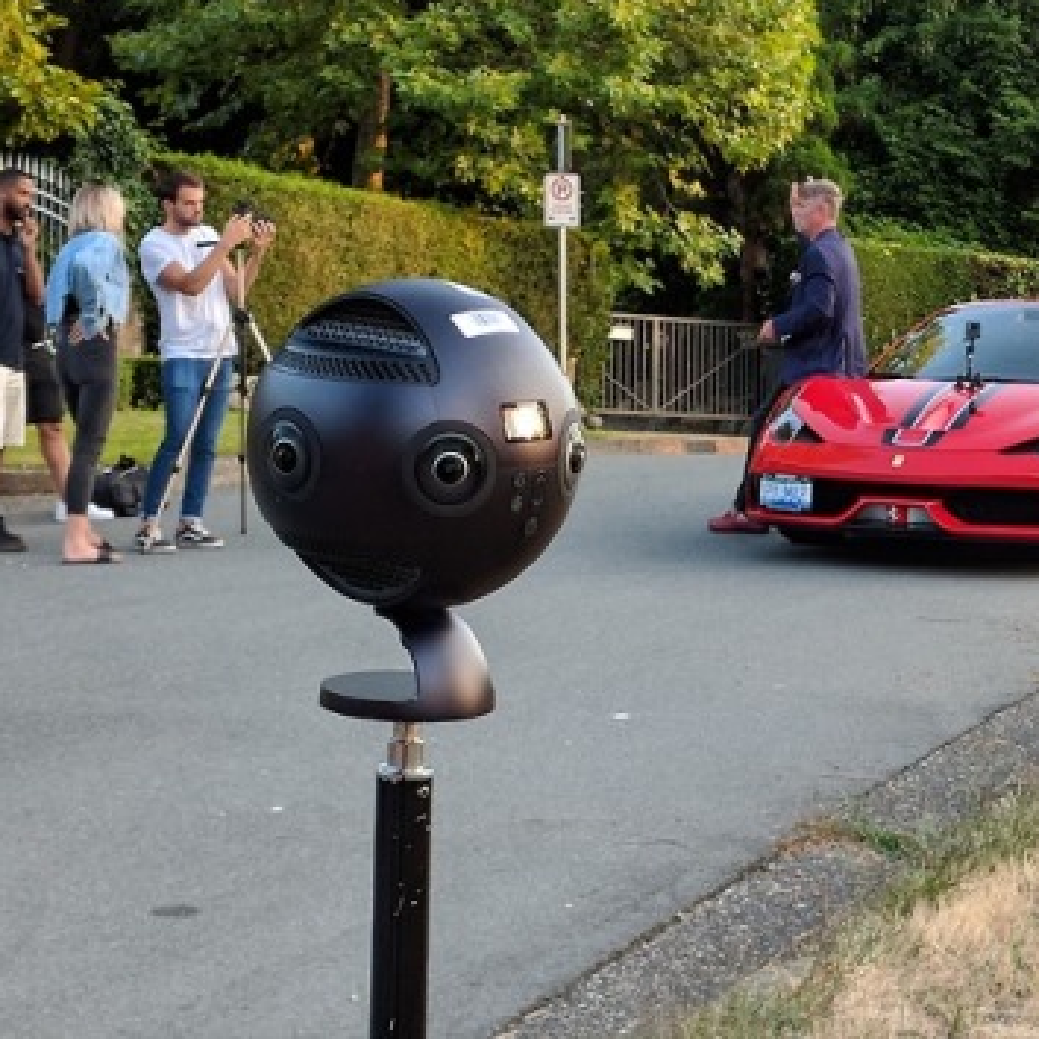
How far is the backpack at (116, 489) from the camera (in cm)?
1157.0
